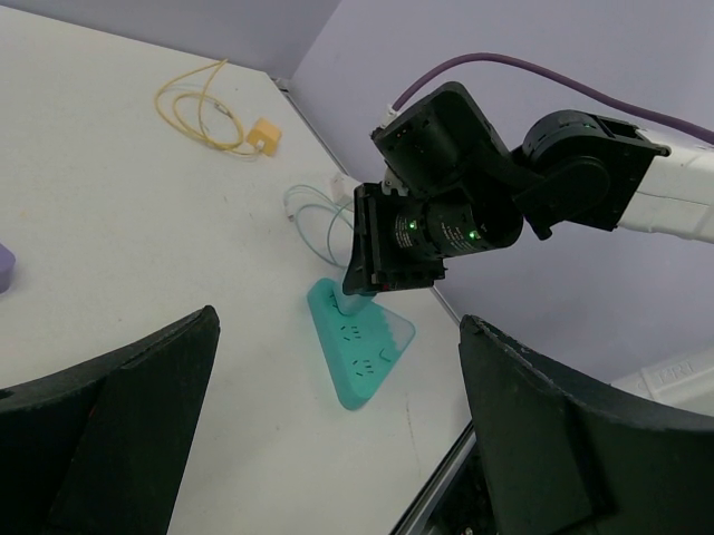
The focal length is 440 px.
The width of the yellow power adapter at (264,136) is 0.041 m.
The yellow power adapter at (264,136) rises 0.028 m from the table.
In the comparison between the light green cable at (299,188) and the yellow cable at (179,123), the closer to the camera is the yellow cable.
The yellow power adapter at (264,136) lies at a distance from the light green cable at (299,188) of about 0.090 m.
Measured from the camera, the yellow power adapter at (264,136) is 0.638 m away.
